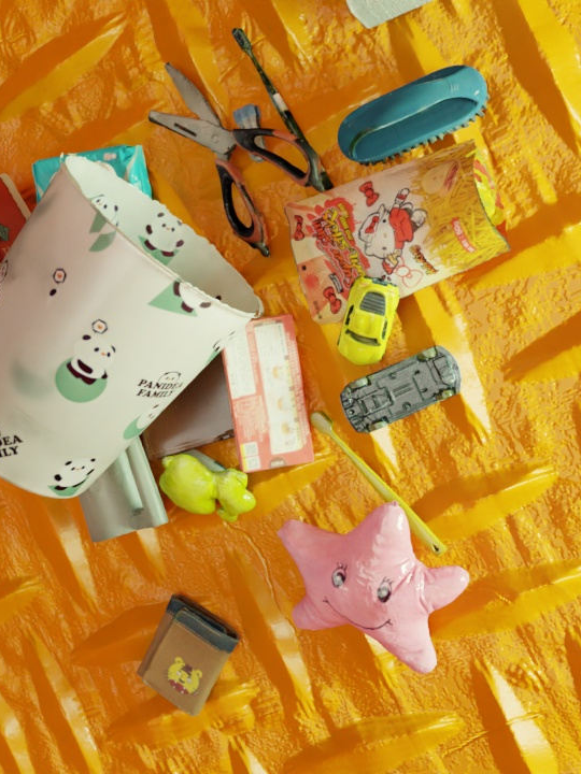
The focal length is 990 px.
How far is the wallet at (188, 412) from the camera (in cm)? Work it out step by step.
Edge pixels: (226, 376), (148, 457)
True size parallel to the image plane ≈ 11.8 cm
Size in the image = √((226 − 148)² + (457 − 376)²) = 112 px
Depth = focal length × true size ÷ size in the image = 990 × 11.8 ÷ 112 = 104.3 cm
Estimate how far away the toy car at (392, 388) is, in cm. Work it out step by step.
Edge pixels: (344, 414), (458, 365)
True size parallel to the image plane ≈ 12.0 cm
Size in the image = √((458 − 344)² + (414 − 365)²) = 124 px
Depth = focal length × true size ÷ size in the image = 990 × 12.0 ÷ 124 = 95.8 cm
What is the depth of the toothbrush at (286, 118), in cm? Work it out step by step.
Edge pixels: (237, 27), (327, 190)
True size parallel to the image plane ≈ 18.2 cm
Size in the image = √((327 − 237)² + (190 − 27)²) = 186 px
Depth = focal length × true size ÷ size in the image = 990 × 18.2 ÷ 186 = 96.9 cm
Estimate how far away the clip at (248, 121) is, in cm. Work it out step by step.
Edge pixels: (239, 107), (263, 161)
True size parallel to the image plane ≈ 5.9 cm
Size in the image = √((263 − 239)² + (161 − 107)²) = 59 px
Depth = focal length × true size ÷ size in the image = 990 × 5.9 ÷ 59 = 99.0 cm
